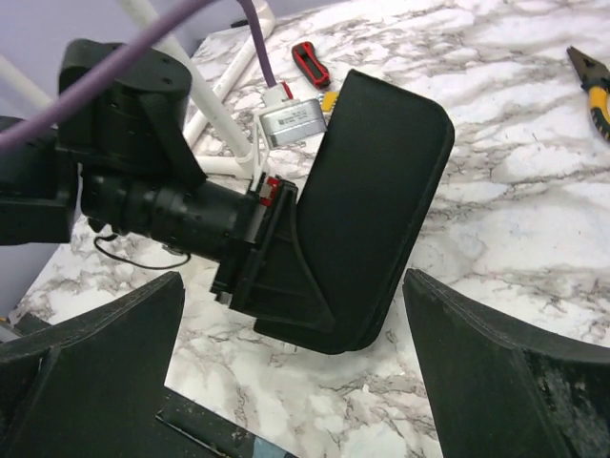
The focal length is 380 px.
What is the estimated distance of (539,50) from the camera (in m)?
0.45

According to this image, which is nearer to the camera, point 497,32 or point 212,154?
point 497,32

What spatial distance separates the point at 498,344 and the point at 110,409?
0.09 m

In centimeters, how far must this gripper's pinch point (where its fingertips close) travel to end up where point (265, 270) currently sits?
12.9

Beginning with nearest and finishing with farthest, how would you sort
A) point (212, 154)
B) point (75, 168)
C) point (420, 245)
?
point (75, 168) → point (420, 245) → point (212, 154)

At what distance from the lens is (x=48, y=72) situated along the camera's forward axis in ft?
2.19

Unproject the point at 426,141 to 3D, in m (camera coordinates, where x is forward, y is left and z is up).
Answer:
(0.266, -0.085, 0.064)

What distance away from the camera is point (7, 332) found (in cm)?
59.4

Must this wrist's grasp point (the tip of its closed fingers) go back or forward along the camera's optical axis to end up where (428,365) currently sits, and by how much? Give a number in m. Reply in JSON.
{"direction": "back", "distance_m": 0.030}

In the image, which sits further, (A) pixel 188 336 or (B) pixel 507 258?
(A) pixel 188 336

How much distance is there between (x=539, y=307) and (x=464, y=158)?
0.18 m

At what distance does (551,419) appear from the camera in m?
0.06

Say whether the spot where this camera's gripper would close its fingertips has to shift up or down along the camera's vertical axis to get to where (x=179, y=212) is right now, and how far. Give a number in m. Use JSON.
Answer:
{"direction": "up", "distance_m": 0.032}

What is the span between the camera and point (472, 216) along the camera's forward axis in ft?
1.22

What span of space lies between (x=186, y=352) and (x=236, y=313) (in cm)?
7.4

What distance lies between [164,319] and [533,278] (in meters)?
0.31

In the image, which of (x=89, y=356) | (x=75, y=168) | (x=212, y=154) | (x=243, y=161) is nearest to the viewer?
(x=89, y=356)

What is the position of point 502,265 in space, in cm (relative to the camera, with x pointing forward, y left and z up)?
(33.4, -17.5, -3.1)

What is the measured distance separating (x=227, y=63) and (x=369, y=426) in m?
0.72

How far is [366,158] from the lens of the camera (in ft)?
0.88

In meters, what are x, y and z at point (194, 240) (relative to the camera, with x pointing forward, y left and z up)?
(0.261, 0.078, -0.007)

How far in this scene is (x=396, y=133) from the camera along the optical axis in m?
0.27

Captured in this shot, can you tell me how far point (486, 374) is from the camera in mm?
81

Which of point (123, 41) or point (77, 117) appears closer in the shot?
point (77, 117)

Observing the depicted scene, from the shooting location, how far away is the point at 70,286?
589mm

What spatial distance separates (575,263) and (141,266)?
0.52m

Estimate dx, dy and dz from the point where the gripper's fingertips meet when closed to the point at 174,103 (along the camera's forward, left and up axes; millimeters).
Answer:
(69, 71, 94)
